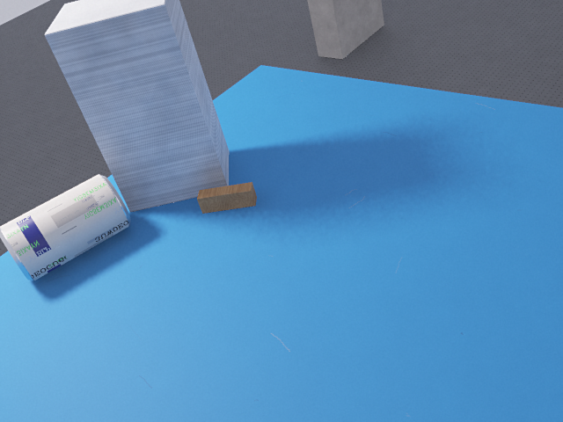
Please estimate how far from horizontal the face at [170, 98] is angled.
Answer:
90°
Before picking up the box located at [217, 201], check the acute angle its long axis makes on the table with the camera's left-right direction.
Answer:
3°
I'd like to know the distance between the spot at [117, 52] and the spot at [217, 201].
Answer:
18.4 centimetres
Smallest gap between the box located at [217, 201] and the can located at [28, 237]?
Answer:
7.5 centimetres
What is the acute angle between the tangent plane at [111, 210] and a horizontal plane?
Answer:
73°
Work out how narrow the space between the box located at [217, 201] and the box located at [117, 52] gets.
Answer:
1.8 centimetres
